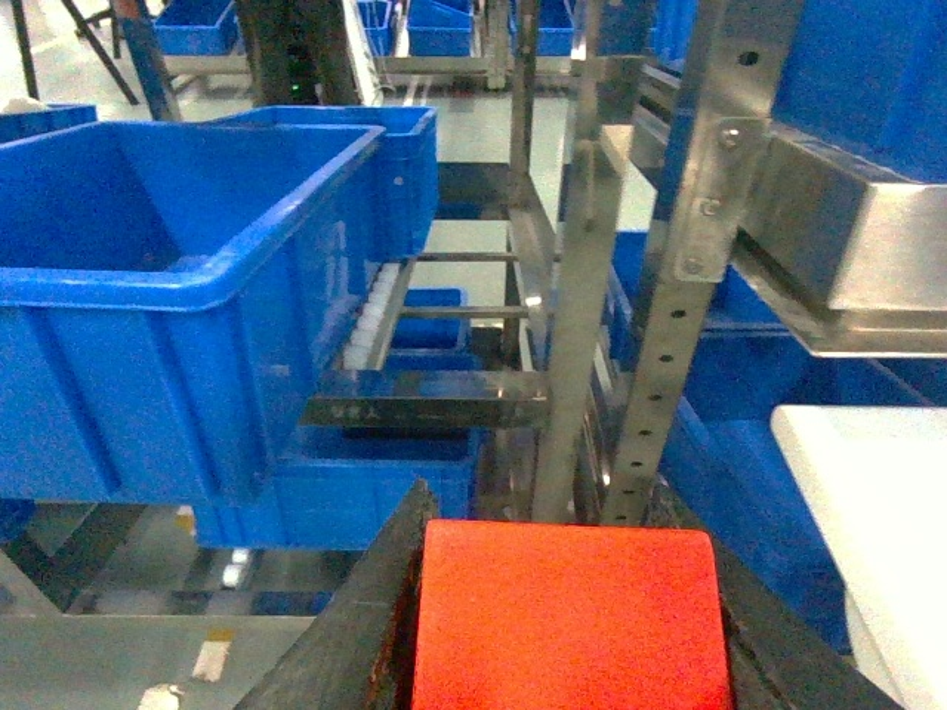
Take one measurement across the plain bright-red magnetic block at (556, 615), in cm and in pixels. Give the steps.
Physical span ≈ 3.6 cm
Endpoints: (420, 615), (719, 615)
Span in pixels = 719 − 420 = 299 px
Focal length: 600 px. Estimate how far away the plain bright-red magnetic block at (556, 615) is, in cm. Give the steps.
Distance = focal length × physical span ÷ span in pixels = 600 × 3.6 ÷ 299 = 7.2 cm
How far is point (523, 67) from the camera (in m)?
1.02
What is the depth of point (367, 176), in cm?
68.8
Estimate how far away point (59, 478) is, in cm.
37.9
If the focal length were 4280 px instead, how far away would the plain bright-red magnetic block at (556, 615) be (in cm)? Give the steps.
Distance = focal length × physical span ÷ span in pixels = 4280 × 3.6 ÷ 299 = 51.5 cm
